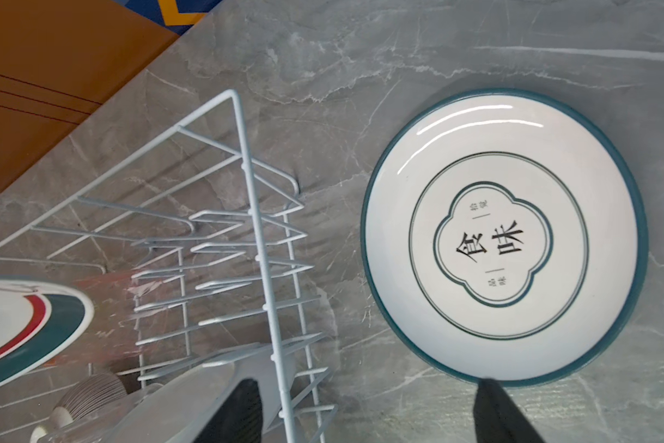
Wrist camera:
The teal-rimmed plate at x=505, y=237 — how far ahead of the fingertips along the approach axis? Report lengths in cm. 14.1 centimeters ahead.
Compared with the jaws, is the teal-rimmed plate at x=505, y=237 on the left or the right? The teal-rimmed plate at x=505, y=237? right.
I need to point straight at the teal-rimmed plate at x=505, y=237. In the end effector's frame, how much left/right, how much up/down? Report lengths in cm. The gripper should go 8.9 centimeters to the right and 4.9 centimeters down.
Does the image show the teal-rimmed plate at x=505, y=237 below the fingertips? No.
